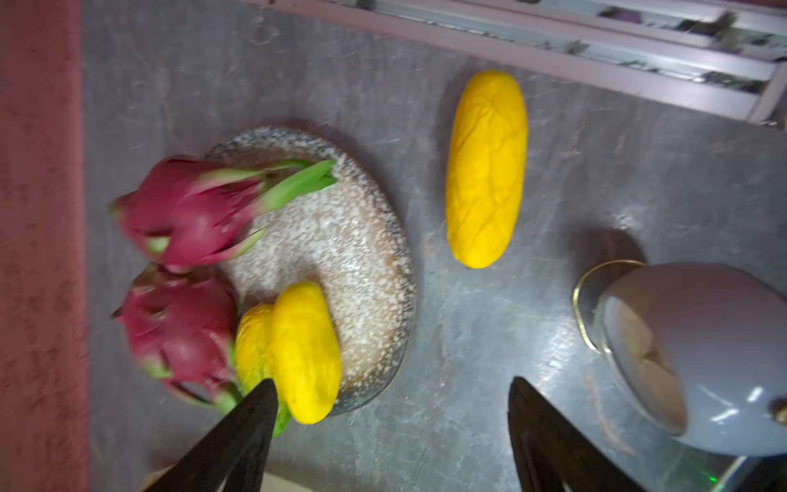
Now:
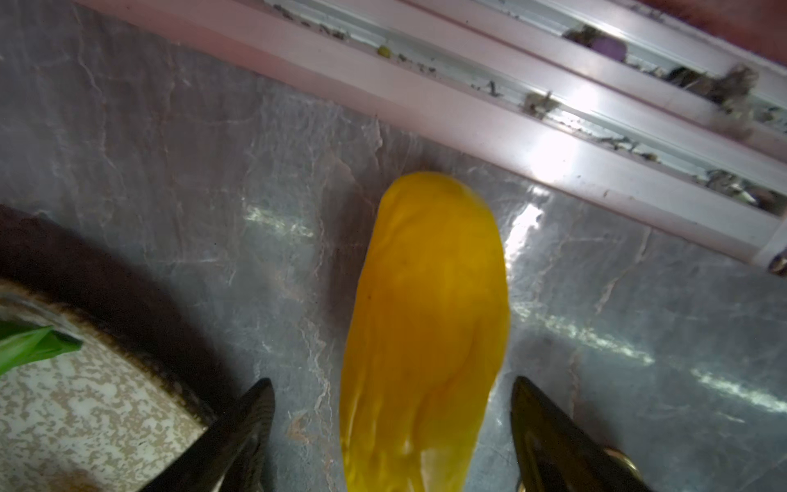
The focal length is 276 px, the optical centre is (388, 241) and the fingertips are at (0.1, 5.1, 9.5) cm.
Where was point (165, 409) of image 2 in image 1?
[366, 220]
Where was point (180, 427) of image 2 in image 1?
[370, 233]
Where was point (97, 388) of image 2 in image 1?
[335, 210]
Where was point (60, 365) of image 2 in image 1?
[322, 196]
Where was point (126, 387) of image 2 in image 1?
[349, 208]
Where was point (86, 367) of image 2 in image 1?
[333, 197]
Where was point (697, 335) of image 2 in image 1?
[692, 168]
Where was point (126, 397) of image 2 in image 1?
[347, 215]
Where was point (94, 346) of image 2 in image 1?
[342, 180]
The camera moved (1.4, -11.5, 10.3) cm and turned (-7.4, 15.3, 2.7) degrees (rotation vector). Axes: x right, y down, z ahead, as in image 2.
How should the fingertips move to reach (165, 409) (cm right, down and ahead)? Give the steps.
Same point in image 1: (366, 220)
Lens distortion: small
Without the rotation = (366, 220) rotated by (7.4, -15.3, -2.7) degrees = (285, 184)
Disparity in y = 184 − 409 = -225 px
Pixels from centre = 184 − 241 = -57 px
Depth = (focal length × move down − pixels from centre × move ahead) ÷ disparity = (276 × (-11.5) − (-57) × 10.3) ÷ (-225) = (-3174 − (-587.1)) ÷ (-225) = -2586.9 ÷ (-225) = 11.5 cm
Right of the camera ≈ -9.3 cm
Down from the camera ≈ 6.6 cm
Offset = (right, down, depth) − fingertips = (-9.3, 6.6, 11.5) − (0.1, 5.1, 9.5) = (-9.4, 1.5, 2.0) cm
Between the fingers? no
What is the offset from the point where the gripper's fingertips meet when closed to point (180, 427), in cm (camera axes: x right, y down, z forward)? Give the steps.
Same point in image 1: (370, 233)
Lens distortion: small
Without the rotation = (370, 233) rotated by (7.4, -15.3, -2.7) degrees = (291, 198)
Disparity in y = 198 − 427 = -229 px
Pixels from centre = 198 − 241 = -43 px
Depth = (focal length × move down − pixels from centre × move ahead) ÷ disparity = (276 × (-11.5) − (-43) × 10.3) ÷ (-229) = (-3174 − (-442.9)) ÷ (-229) = -2731.1 ÷ (-229) = 11.9 cm
Right of the camera ≈ -9.0 cm
Down from the camera ≈ 7.5 cm
Offset = (right, down, depth) − fingertips = (-9.0, 7.5, 11.9) − (0.1, 5.1, 9.5) = (-9.1, 2.4, 2.4) cm
Between the fingers? no
